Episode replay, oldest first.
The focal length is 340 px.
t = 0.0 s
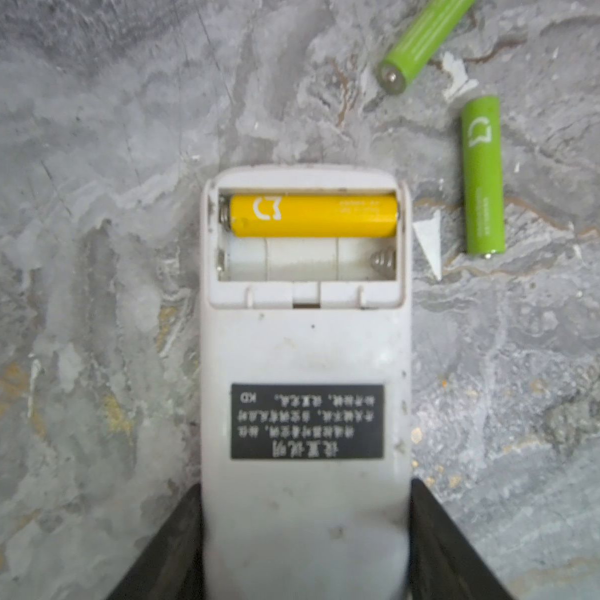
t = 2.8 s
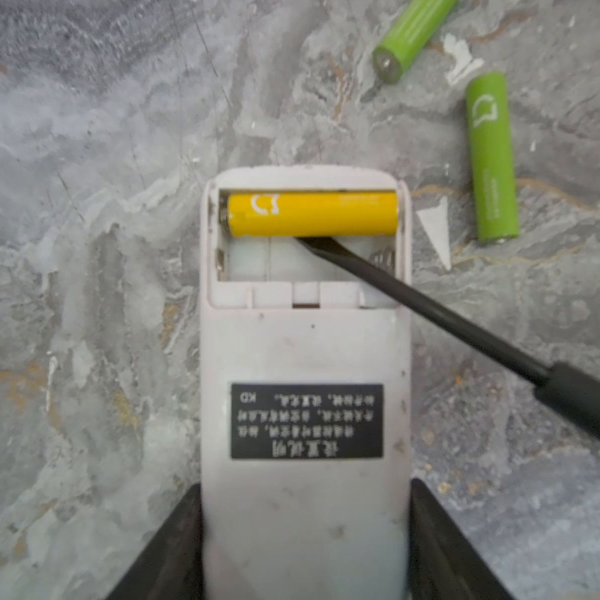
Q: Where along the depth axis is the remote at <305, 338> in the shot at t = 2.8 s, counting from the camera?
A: 8 centimeters
